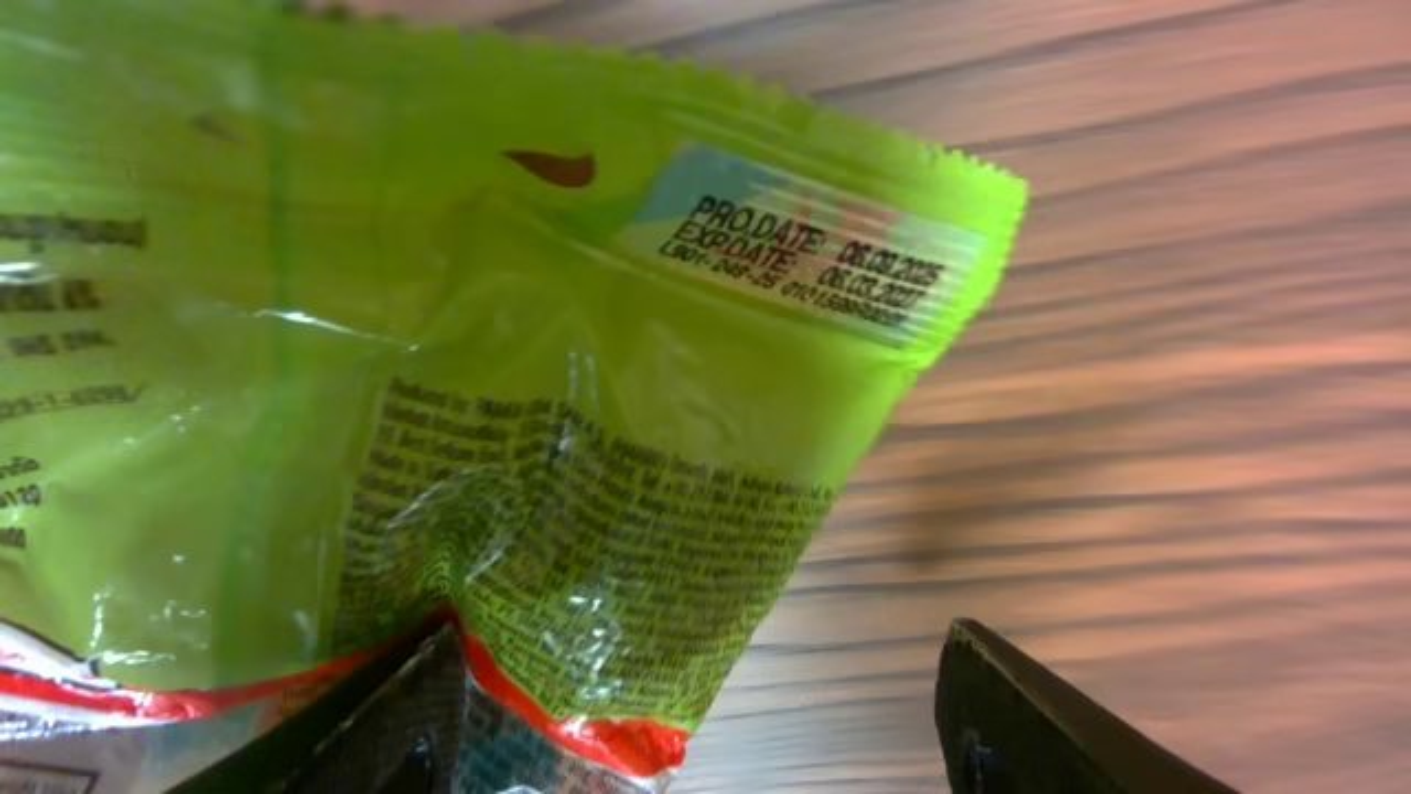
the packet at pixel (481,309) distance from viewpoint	0.08 m
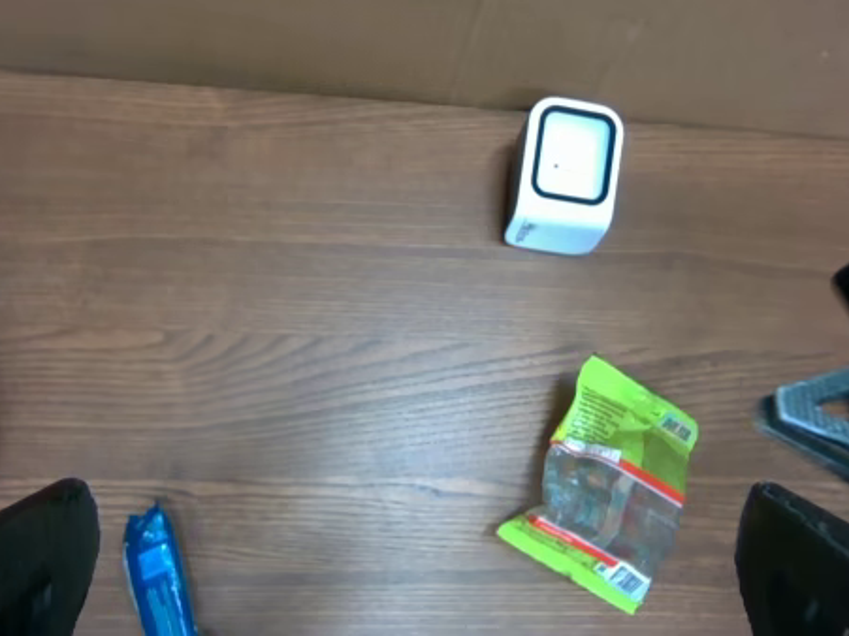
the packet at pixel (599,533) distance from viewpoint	0.52 m
